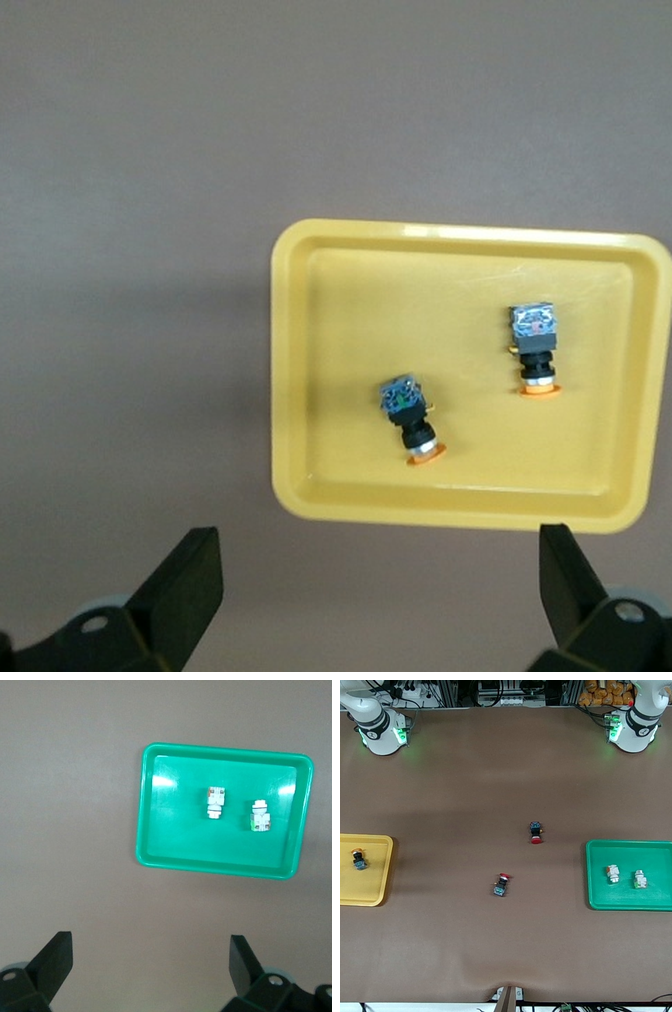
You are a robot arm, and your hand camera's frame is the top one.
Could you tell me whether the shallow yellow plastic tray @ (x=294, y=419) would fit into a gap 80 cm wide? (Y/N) Y.
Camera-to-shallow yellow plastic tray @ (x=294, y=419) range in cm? The depth is 48.4 cm.
